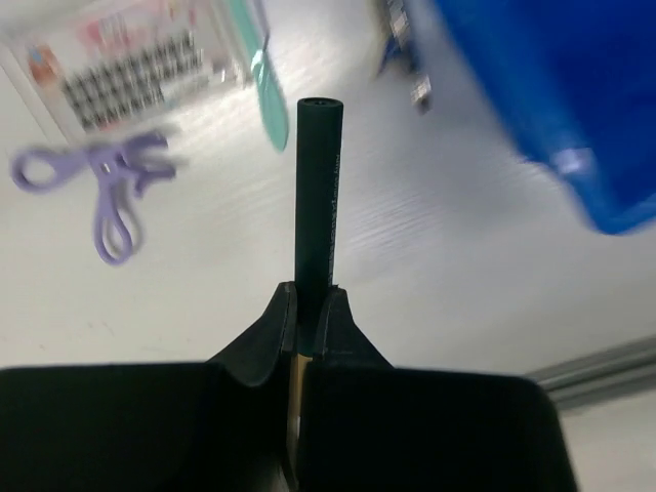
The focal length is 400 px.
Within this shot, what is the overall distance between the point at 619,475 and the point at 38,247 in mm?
474

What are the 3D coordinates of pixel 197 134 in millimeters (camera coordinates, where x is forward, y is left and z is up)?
(225, 73, 64)

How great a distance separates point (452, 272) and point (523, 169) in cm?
7.3

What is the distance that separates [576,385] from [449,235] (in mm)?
162

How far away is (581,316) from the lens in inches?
10.41

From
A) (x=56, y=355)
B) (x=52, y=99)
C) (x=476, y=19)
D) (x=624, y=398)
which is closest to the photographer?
(x=476, y=19)

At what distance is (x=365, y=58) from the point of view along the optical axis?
0.201 meters

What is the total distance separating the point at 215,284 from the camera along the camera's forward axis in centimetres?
27.1

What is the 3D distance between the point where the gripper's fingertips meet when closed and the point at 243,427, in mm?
100

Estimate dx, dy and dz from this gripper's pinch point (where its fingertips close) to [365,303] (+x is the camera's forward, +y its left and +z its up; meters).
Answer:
(0.121, -0.031, -0.020)

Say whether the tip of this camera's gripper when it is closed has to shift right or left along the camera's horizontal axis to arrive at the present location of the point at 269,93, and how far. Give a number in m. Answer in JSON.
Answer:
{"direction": "left", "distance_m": 0.025}

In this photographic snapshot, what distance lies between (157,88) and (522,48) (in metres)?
0.178

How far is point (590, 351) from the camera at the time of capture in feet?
0.911

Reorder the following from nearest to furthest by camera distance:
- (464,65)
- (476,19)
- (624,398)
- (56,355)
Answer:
(476,19) → (464,65) → (624,398) → (56,355)

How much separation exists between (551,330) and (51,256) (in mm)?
342

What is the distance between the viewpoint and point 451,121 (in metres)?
0.213

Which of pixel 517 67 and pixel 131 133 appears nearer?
pixel 517 67

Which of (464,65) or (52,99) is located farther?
(52,99)

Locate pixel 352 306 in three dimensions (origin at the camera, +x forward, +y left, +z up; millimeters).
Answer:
(273, -16, -39)

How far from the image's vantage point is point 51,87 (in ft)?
0.713

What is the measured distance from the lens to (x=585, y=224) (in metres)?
0.234

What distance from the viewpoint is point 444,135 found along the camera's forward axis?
217mm

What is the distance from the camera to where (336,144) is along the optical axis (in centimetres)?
11.6

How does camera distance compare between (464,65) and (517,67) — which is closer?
(517,67)

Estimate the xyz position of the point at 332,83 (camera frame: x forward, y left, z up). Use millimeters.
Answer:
(208, -2, 86)

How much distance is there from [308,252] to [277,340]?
45 millimetres

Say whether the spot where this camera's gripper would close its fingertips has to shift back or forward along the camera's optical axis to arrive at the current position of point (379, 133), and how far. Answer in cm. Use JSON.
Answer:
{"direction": "forward", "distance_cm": 6.9}
